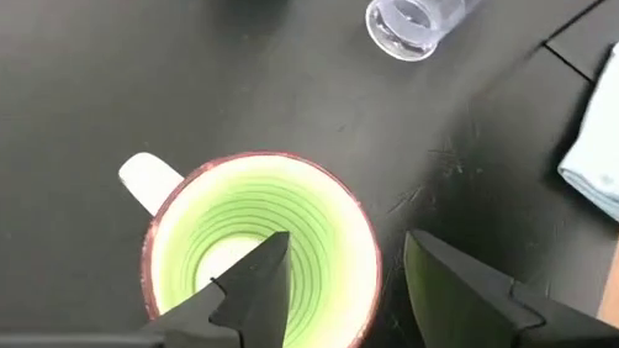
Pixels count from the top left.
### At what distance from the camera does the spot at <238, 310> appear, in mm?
65

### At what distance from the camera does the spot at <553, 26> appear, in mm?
398

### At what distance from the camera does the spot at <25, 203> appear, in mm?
230

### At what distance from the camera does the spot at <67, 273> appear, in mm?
226

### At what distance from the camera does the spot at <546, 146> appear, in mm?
346

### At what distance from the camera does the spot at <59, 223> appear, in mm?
232

